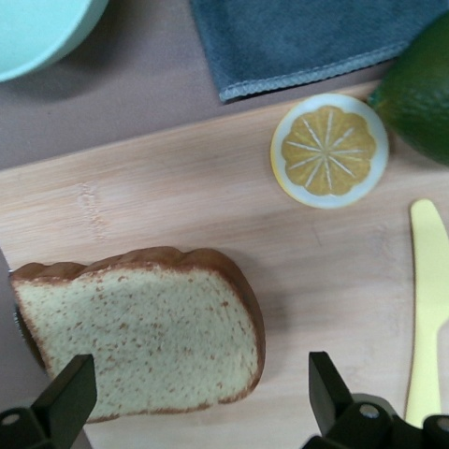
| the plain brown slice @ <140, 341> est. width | 14.4 cm |
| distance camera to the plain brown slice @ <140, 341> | 22.3 cm |
